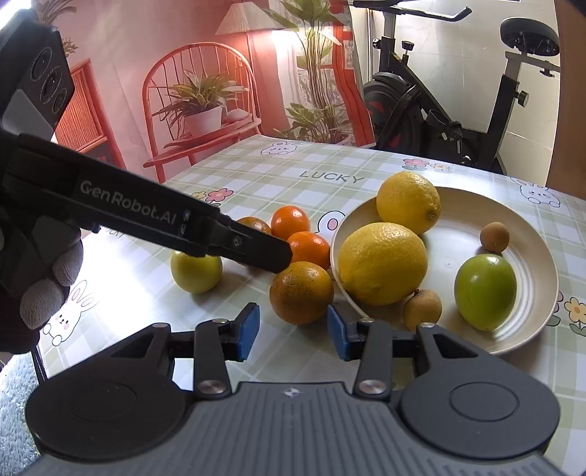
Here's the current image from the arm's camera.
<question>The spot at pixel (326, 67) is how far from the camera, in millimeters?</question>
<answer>971</answer>
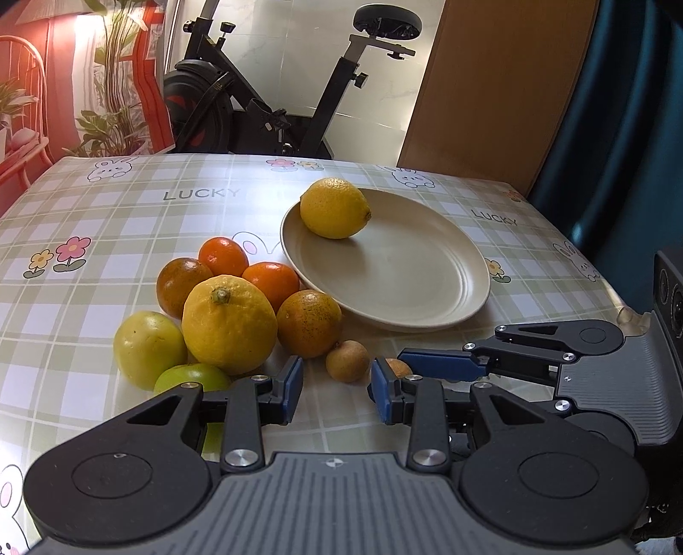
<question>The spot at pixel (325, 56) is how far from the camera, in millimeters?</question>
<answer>1004</answer>
